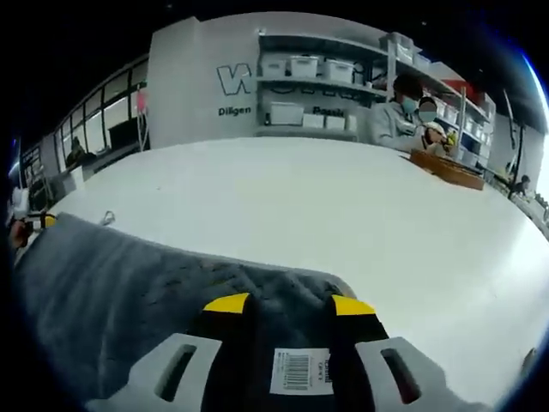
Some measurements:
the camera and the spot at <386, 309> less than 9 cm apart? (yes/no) no
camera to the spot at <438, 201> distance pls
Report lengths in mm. 288 mm
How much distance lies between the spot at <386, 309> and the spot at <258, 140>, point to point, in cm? 74.4 cm
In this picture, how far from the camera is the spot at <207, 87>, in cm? 188.4 cm
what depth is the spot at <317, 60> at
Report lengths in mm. 1423 mm
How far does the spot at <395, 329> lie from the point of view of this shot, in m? 0.096 m
